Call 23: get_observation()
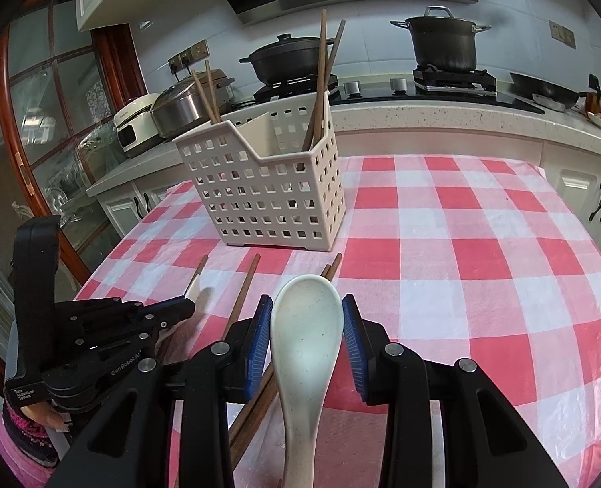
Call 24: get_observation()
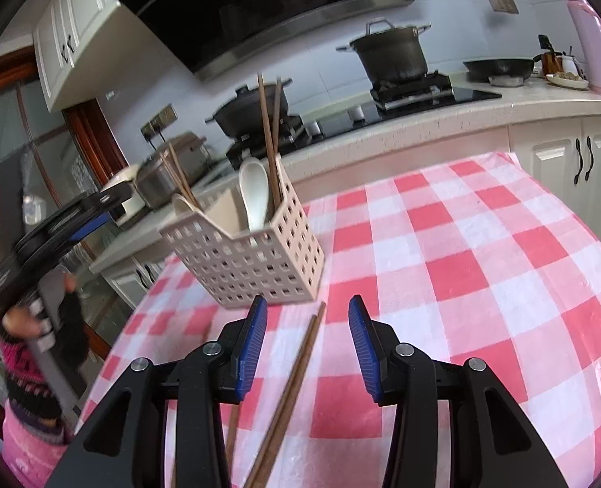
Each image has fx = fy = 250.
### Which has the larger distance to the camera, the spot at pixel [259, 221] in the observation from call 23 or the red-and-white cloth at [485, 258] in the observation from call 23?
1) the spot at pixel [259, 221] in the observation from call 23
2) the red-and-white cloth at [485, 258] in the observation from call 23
1

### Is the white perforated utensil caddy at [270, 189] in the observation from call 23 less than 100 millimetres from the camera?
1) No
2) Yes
1

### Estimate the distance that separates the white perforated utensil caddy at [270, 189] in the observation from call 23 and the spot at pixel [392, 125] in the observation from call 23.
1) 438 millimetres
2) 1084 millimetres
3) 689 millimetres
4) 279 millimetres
4

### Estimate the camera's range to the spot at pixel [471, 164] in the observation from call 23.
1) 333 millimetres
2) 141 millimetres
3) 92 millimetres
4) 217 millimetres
1

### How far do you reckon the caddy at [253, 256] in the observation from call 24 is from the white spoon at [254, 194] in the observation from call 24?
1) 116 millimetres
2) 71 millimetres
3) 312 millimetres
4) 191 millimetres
2

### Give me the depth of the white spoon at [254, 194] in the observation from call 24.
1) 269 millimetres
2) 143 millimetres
1

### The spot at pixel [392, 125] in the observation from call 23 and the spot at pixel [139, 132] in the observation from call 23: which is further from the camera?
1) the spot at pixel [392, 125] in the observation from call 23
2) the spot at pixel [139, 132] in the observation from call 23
2

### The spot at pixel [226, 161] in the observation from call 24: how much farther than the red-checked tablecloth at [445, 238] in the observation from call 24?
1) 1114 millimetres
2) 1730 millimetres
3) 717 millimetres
3

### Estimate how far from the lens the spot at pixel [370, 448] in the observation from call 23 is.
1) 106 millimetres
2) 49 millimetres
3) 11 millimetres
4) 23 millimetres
1

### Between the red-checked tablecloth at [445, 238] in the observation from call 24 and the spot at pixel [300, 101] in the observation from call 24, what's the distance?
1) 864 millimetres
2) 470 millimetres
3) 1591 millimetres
1

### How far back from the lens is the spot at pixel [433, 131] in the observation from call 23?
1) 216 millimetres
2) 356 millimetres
2

